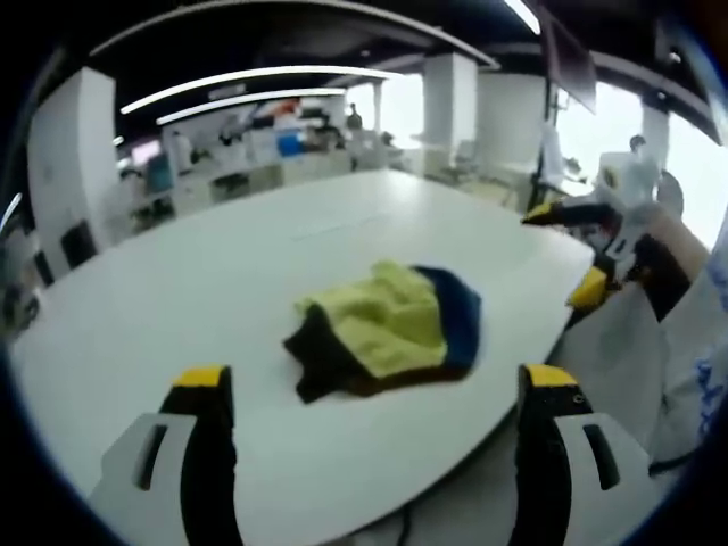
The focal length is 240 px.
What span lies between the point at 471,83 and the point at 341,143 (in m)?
3.199

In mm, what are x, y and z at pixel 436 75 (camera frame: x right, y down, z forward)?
(1220, -3657, 3468)

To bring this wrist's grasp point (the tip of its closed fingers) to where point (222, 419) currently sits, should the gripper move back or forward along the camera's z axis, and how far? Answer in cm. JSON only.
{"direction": "back", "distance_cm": 5.9}

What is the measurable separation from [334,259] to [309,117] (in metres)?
5.365

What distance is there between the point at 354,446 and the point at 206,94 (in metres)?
6.494

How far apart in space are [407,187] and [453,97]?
384.9cm

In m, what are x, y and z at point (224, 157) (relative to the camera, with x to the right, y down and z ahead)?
(-1.420, -1.044, 1.841)

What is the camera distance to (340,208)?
79.2 cm

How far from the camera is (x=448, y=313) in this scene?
32.5 cm

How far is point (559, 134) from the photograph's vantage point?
2.466 feet

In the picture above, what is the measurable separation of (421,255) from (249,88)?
6110mm

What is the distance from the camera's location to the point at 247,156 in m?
2.025

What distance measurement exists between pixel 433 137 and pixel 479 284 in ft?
15.250

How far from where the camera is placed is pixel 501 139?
12.759 ft

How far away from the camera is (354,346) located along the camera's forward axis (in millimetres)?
283

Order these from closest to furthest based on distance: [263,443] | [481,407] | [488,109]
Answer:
[263,443], [481,407], [488,109]

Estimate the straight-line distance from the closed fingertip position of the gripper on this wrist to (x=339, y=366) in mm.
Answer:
161

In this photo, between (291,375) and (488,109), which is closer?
(291,375)

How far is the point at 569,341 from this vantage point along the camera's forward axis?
0.284 meters

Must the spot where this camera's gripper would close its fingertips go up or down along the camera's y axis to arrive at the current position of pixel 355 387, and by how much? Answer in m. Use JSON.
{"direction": "down", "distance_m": 0.094}

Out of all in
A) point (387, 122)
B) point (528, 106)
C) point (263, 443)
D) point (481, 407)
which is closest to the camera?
point (263, 443)

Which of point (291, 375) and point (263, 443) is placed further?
point (291, 375)

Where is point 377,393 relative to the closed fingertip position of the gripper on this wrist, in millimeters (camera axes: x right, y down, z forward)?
(8, 100, 137)

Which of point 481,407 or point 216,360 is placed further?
point 216,360

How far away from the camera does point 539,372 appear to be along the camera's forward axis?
3.12 inches

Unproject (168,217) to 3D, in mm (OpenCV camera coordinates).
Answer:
(-3391, -807, 2912)

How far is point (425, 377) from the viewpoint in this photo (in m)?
0.277
